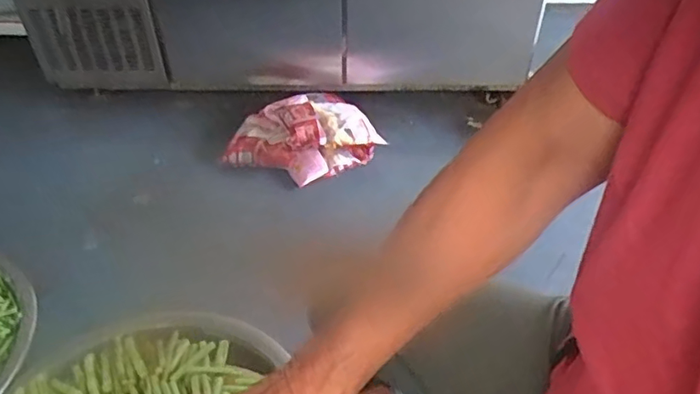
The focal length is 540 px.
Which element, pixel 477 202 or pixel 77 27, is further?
pixel 77 27

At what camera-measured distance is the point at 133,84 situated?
1653mm

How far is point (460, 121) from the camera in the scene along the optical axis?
1611mm

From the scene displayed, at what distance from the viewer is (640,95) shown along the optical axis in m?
0.241

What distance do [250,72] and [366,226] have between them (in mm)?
751

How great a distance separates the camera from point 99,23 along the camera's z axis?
75.31 inches

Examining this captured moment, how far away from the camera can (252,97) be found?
79.92 inches

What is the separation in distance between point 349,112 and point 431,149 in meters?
0.288

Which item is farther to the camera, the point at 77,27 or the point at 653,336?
the point at 77,27

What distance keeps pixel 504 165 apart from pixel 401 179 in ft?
4.342

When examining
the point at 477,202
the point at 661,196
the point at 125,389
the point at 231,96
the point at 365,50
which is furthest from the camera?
the point at 231,96

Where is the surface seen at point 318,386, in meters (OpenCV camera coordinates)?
(-0.018, 0.112, 0.321)

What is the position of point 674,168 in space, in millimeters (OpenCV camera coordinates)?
(132, -12, 221)

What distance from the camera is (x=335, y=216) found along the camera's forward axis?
162.4 centimetres

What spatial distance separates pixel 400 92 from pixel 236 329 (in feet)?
2.915

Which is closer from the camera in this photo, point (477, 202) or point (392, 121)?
point (477, 202)

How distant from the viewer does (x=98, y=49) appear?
2.104 meters

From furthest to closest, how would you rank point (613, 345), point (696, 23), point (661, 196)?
point (613, 345)
point (661, 196)
point (696, 23)

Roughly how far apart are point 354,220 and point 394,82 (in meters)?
0.446

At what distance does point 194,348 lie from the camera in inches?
20.19

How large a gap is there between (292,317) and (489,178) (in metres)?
1.621

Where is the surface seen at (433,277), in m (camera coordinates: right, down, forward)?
(0.052, 0.050, 0.338)

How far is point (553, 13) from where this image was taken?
1.825 metres
